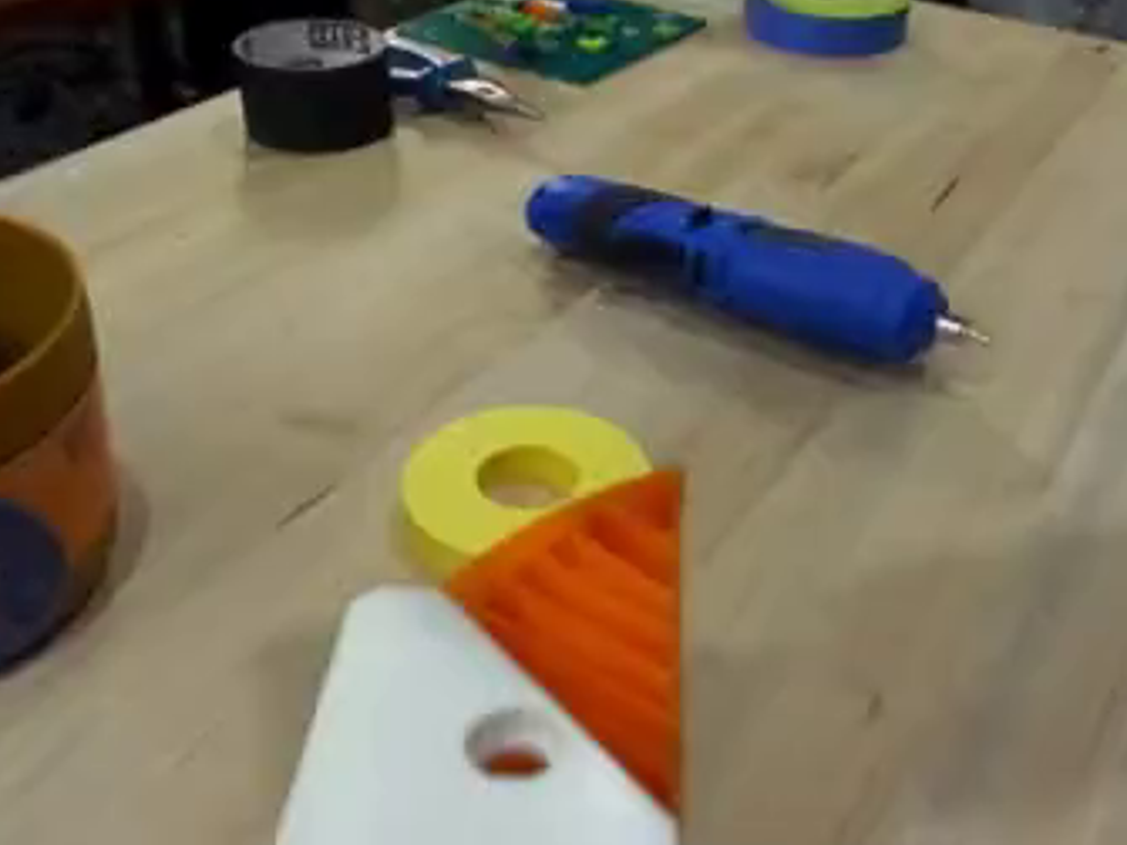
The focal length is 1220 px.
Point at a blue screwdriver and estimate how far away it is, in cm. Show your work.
Location: (795, 281)
Edge pixels: (529, 215), (985, 333)
Size in the image = sqrt((985 - 529)^2 + (333 - 215)^2) = 471 px
True size: about 22.1 cm
Distance from the camera = focal length * true size / size in the image = 1220 * 22.1 / 471 = 57.2 cm
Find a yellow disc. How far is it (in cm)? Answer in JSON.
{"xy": [519, 459], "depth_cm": 45.0}
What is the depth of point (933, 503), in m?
0.457
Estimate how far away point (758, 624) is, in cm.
40.1
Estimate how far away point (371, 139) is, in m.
0.704
